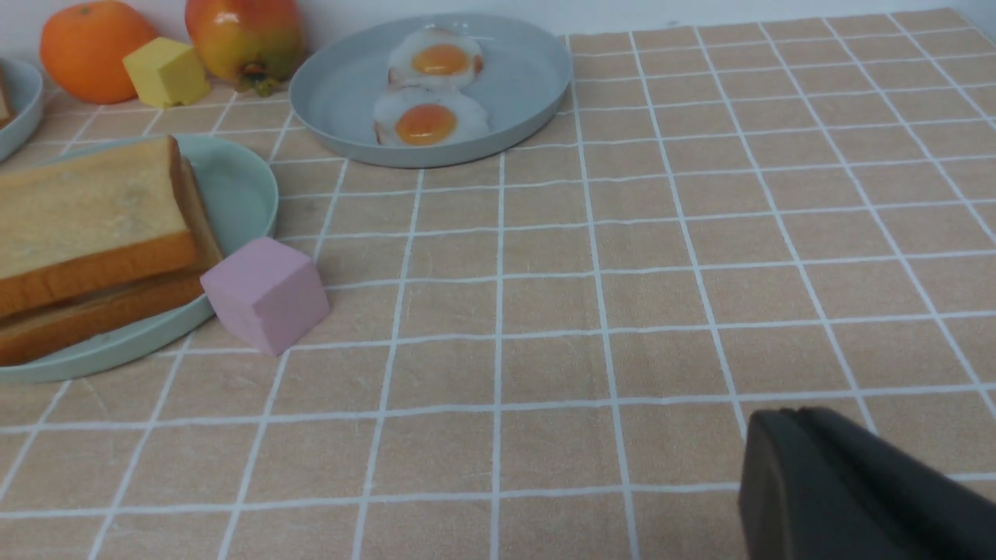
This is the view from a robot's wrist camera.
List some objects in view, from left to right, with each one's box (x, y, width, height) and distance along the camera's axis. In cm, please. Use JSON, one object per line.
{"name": "light green plate", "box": [0, 135, 279, 248], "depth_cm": 40.8}
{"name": "gray plate", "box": [0, 59, 44, 103], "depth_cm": 50.8}
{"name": "toasted bread sandwich", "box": [0, 159, 224, 207], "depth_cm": 31.6}
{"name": "toasted bread sandwich", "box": [0, 136, 202, 182], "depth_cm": 32.3}
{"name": "toasted bread sandwich", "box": [0, 68, 16, 61], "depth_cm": 46.9}
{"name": "orange fruit", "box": [40, 0, 119, 104], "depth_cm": 48.3}
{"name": "yellow cube", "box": [123, 37, 88, 72], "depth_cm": 48.1}
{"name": "purple cube", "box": [201, 237, 129, 118], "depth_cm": 30.1}
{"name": "gray plate", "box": [289, 13, 284, 155], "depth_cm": 49.7}
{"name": "fried egg", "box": [374, 83, 115, 64], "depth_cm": 45.0}
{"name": "fried egg", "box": [388, 28, 96, 61], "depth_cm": 51.1}

